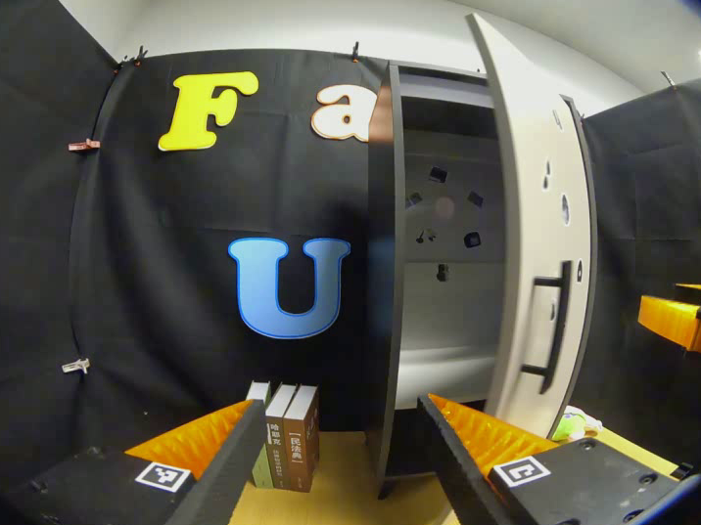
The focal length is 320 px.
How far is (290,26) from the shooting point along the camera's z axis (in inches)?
31.79

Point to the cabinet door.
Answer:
[543, 261]

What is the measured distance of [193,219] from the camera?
2.423ft

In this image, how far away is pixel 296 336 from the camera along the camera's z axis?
82.5cm

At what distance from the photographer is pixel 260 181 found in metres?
0.79

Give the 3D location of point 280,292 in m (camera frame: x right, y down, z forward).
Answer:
(-0.185, 0.092, 0.813)

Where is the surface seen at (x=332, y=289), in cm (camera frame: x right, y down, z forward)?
(-4.9, 8.5, 84.6)

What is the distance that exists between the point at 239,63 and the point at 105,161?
53.8 cm

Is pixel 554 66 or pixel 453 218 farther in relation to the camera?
pixel 554 66

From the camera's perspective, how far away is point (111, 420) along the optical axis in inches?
23.39

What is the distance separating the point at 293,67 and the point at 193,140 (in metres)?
0.42

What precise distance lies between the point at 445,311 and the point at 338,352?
32.6 cm

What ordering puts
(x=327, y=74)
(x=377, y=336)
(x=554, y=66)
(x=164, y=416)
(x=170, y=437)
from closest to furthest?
(x=170, y=437), (x=377, y=336), (x=164, y=416), (x=327, y=74), (x=554, y=66)

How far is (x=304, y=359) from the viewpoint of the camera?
83.2cm

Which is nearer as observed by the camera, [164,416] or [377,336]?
[377,336]

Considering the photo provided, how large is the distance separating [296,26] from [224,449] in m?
1.28

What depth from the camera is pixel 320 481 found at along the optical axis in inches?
21.61

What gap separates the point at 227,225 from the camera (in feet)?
2.52
